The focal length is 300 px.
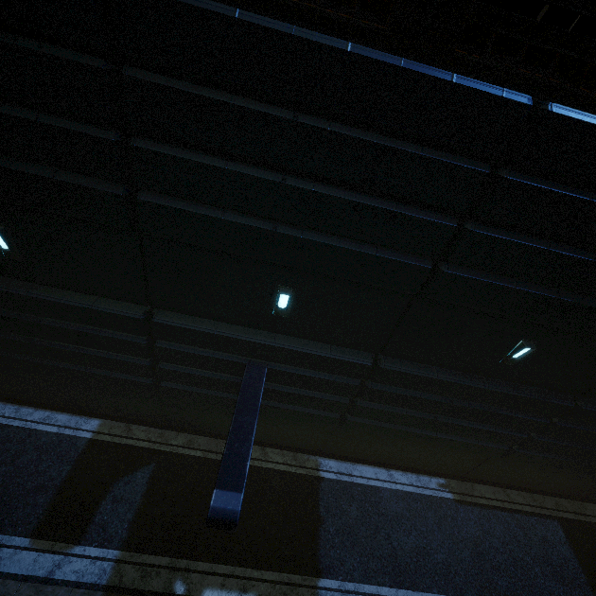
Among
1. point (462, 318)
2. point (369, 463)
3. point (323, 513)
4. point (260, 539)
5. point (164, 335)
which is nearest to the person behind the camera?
point (462, 318)

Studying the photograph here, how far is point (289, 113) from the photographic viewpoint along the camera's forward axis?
4.57m

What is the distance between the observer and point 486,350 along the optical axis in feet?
25.1

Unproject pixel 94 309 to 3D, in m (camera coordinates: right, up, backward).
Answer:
(-5.00, -0.30, -7.44)

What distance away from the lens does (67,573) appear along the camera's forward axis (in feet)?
26.2

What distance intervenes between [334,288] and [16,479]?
11.3m

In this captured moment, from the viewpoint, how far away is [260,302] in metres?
7.18

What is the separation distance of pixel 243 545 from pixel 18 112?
11.7m

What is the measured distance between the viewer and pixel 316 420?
9.95 m

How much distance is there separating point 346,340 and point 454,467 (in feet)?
27.9

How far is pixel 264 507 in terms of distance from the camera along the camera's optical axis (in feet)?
33.0

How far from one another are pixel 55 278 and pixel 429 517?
14.0 meters

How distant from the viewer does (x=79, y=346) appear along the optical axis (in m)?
8.57

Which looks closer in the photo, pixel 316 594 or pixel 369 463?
pixel 316 594

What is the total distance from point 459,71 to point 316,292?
14.6 ft

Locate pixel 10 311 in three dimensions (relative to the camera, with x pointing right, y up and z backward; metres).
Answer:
(-7.42, -0.36, -7.84)

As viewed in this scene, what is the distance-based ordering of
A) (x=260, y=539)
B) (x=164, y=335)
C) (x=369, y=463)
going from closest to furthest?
(x=164, y=335), (x=260, y=539), (x=369, y=463)

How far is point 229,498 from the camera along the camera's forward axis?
5.82 metres

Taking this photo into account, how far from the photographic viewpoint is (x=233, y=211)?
578 centimetres

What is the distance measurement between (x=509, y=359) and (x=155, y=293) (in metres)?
8.93

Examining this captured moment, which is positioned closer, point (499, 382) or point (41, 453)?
point (499, 382)

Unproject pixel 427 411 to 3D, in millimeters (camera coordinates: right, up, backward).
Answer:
(3921, -3438, -9150)

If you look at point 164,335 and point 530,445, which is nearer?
point 164,335
